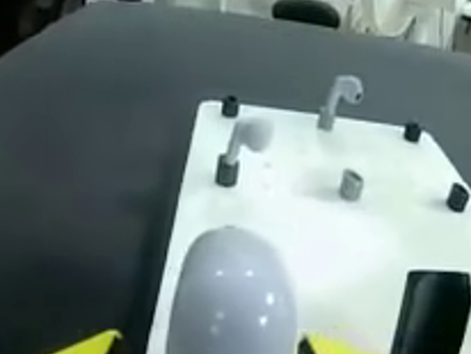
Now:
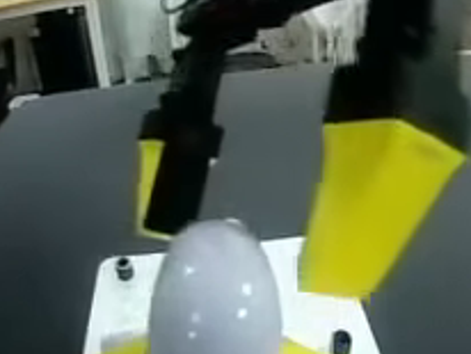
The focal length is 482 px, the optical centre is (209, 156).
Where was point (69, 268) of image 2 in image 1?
[161, 105]
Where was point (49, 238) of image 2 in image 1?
[137, 83]
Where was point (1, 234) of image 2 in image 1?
[81, 73]
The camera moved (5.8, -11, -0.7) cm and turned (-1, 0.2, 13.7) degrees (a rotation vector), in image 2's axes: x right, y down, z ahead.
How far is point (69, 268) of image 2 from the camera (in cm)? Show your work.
Same point in image 1: (161, 105)
Lens distortion: too large to triangulate
Depth ~ 32.4 cm
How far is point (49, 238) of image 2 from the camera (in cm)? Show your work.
Same point in image 1: (137, 83)
Lens distortion: too large to triangulate
Depth ~ 35.7 cm
